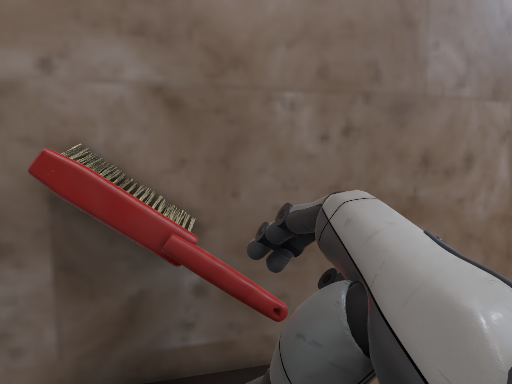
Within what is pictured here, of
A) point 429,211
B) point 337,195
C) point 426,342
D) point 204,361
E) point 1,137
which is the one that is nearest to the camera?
point 426,342

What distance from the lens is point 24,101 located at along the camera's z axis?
0.319m

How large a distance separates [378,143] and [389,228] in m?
0.339

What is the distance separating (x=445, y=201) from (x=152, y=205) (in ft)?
1.298

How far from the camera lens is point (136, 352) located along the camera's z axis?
362mm

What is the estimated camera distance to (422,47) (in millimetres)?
416

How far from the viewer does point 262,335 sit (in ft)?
1.296

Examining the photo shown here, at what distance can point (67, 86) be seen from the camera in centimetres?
32.6

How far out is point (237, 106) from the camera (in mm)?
367

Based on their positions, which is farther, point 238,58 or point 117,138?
point 238,58

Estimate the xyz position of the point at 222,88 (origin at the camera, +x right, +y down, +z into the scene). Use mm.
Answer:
(-39, -120, 362)

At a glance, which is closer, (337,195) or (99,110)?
(337,195)

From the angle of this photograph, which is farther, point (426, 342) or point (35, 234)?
point (35, 234)

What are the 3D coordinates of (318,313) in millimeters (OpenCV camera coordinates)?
(19, 37, 95)

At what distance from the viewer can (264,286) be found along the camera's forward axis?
39.1 cm

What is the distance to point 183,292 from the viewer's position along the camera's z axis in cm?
36.9

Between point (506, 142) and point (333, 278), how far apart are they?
0.447 m

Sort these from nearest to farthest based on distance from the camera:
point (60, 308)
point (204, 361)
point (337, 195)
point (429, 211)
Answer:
point (337, 195) → point (60, 308) → point (204, 361) → point (429, 211)

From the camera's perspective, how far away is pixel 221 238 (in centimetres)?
37.4

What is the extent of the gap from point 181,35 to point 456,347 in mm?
372

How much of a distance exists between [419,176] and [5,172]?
494 millimetres

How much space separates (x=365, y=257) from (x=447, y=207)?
420mm

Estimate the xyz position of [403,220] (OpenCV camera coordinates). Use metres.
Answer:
(0.052, 0.010, 0.110)
